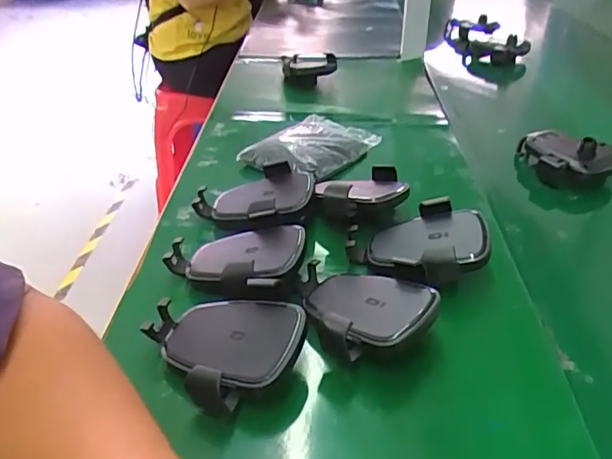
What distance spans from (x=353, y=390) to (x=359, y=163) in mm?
340

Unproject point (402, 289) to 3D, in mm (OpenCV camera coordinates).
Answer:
(73, 46, 398)

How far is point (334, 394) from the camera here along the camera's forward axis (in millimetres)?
382

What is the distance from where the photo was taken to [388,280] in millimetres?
411

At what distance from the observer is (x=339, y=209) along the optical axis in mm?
498

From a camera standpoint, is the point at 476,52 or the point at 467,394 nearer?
the point at 467,394

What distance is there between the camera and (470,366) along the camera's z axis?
376 millimetres

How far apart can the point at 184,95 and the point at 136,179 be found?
57.5cm

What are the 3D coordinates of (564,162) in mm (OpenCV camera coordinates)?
(295, -76, 600)

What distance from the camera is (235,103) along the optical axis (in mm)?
829

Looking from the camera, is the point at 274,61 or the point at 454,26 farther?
the point at 454,26

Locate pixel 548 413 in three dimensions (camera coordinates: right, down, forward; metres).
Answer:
(0.152, 0.115, 0.330)

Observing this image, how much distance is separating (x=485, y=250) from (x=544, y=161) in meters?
0.233

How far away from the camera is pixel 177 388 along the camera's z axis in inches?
14.26

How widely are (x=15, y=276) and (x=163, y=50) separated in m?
1.063

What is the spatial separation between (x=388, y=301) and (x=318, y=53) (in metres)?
0.662

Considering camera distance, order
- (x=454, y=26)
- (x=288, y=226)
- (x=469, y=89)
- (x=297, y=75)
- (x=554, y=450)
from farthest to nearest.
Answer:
(x=454, y=26) → (x=469, y=89) → (x=297, y=75) → (x=288, y=226) → (x=554, y=450)

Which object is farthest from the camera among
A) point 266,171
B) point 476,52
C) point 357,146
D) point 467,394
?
point 476,52

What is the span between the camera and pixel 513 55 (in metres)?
1.030

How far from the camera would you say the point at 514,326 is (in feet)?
1.305

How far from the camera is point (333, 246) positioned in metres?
0.509

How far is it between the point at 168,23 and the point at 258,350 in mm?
919

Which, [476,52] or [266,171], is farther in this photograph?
[476,52]
